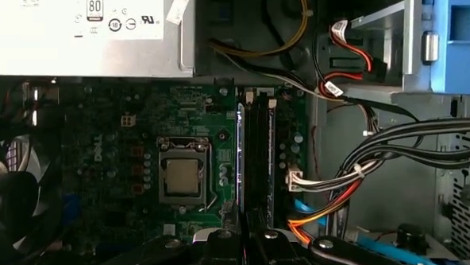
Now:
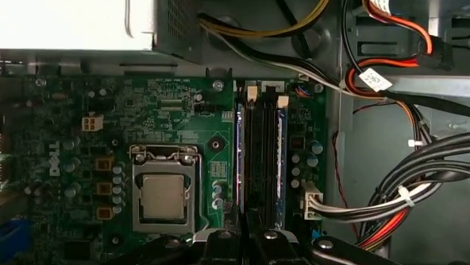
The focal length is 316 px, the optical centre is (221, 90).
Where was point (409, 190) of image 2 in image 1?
[361, 166]
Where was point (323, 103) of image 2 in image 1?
[303, 104]
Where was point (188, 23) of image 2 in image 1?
[205, 50]
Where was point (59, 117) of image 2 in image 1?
[102, 116]
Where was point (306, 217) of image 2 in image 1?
[290, 189]
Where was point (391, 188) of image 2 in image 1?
[350, 165]
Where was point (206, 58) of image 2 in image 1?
[213, 70]
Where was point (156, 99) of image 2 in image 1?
[176, 102]
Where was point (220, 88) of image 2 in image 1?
[225, 93]
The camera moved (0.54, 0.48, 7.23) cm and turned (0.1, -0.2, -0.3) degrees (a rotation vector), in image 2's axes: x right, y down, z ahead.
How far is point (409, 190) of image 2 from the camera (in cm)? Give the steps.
Same point in image 1: (361, 166)
Lens distortion: small
Corrected for the turn = (361, 166) rotated by (-0.1, 0.2, 0.3) degrees = (362, 167)
Disparity in x = 362 - 409 = -47 px
Pixels from centre = 362 - 221 = 141 px
Depth = (focal length · move right - pixels from centre · move ahead) / disparity = (316 · 0.54 - 141 · 7.23) / (-47) = (170.64 - 1019.43) / (-47) = -848.79 / (-47) = 18.1 cm
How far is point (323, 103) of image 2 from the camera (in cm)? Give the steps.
Same point in image 1: (303, 104)
Lens distortion: small
Corrected for the turn = (303, 104) rotated by (-0.1, 0.2, 0.3) degrees = (304, 105)
Disparity in x = 304 - 323 = -19 px
Pixels from centre = 304 - 221 = 83 px
Depth = (focal length · move right - pixels from centre · move ahead) / disparity = (316 · 0.54 - 83 · 7.23) / (-19) = (170.64 - 600.09) / (-19) = -429.45 / (-19) = 22.6 cm
